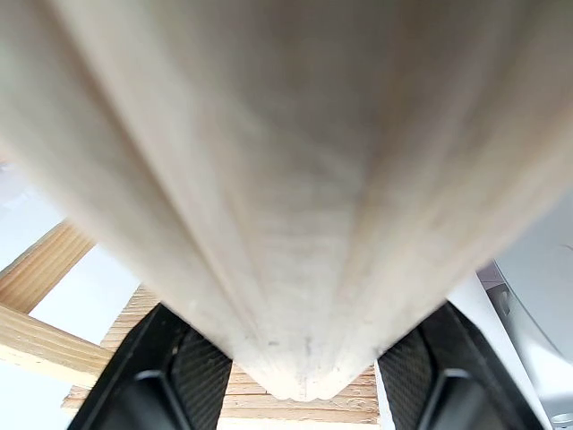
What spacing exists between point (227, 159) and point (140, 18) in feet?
0.060

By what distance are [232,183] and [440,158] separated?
0.101 ft

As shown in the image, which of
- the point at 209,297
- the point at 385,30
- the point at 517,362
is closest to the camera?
the point at 385,30

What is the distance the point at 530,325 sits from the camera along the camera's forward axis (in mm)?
220

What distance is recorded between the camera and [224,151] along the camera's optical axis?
1.53 inches

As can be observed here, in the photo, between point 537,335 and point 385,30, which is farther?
point 537,335

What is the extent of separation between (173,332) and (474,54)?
0.071 m

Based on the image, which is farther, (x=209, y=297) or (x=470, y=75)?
(x=209, y=297)

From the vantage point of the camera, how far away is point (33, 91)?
3.6cm

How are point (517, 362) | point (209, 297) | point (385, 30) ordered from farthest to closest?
point (517, 362) → point (209, 297) → point (385, 30)

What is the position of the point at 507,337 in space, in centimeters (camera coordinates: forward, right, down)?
(23.3, 18.2, 9.0)

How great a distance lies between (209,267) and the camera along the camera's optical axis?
0.053m

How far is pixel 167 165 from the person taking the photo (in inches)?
1.60

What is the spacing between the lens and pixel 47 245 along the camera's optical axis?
0.579 feet

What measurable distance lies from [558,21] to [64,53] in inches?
2.40

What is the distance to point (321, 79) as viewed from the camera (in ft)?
0.111

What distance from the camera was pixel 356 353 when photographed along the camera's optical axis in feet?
0.231

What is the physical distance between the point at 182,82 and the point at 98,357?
7.12 inches

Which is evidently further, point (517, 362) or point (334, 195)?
point (517, 362)

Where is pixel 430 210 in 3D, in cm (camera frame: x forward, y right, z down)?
(4.5, 2.2, -0.4)

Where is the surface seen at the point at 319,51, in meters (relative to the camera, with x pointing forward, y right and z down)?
(0.032, 0.003, -0.021)

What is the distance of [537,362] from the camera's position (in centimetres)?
21.3

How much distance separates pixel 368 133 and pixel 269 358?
61 mm
